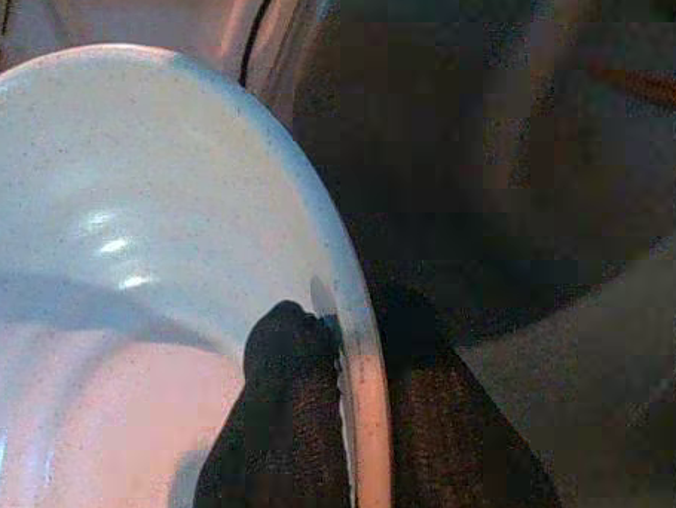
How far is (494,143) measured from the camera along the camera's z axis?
43.3 centimetres

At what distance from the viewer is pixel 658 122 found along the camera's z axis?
0.35m

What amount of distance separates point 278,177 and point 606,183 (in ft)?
1.07

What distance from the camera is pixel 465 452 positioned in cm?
6.4

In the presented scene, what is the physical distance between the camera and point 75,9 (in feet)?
1.44

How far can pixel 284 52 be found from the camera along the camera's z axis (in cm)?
43.7

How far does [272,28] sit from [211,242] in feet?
1.26

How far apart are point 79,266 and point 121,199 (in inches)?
0.96

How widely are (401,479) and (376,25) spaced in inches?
15.58

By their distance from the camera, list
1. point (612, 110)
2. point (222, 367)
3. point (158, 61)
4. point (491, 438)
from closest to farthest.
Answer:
point (491, 438) → point (158, 61) → point (222, 367) → point (612, 110)

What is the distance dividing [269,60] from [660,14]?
0.26 metres

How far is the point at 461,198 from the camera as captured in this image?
39.8 centimetres

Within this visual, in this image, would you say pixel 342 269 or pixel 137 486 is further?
pixel 137 486

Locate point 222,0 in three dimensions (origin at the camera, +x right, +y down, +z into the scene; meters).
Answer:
(-0.091, -0.196, 0.470)

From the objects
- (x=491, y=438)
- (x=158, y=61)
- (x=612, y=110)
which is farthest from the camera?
(x=612, y=110)

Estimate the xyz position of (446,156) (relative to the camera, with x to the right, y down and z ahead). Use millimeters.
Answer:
(73, -66, 423)

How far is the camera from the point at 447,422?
2.63 inches

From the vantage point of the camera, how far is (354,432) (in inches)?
2.74

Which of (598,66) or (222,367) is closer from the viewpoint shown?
(222,367)

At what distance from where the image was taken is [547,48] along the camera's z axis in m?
0.43

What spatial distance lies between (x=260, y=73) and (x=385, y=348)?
430 millimetres

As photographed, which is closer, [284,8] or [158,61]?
[158,61]

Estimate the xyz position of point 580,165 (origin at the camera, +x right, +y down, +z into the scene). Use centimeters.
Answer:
(15.1, -5.5, 39.2)
